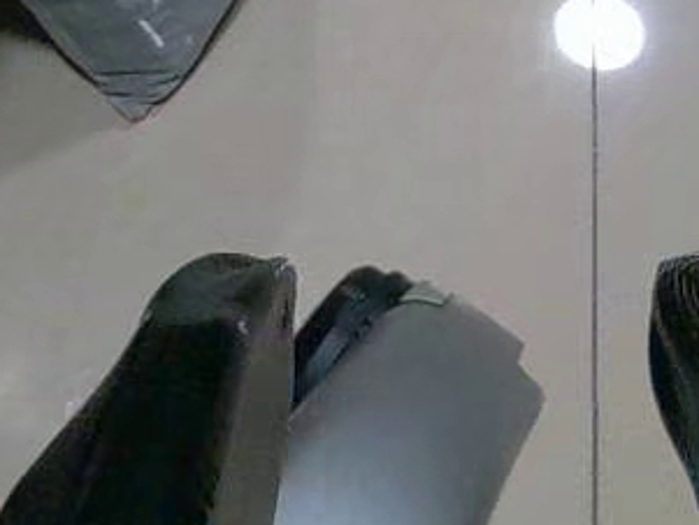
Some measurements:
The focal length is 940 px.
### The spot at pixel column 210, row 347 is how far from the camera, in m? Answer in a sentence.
In camera coordinates, the spot at pixel column 210, row 347 has a depth of 0.072 m.

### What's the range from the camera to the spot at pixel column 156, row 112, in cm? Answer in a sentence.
The distance from the camera to the spot at pixel column 156, row 112 is 67.5 cm.

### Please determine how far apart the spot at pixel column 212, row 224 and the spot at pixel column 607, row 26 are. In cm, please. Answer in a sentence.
The spot at pixel column 607, row 26 lies at a distance from the spot at pixel column 212, row 224 of about 33.8 cm.

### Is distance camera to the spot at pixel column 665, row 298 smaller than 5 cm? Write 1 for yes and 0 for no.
0

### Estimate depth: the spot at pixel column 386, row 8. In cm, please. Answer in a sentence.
Looking through the camera, the spot at pixel column 386, row 8 is about 70.5 cm away.

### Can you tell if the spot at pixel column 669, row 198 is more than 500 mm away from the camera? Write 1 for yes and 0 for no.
1

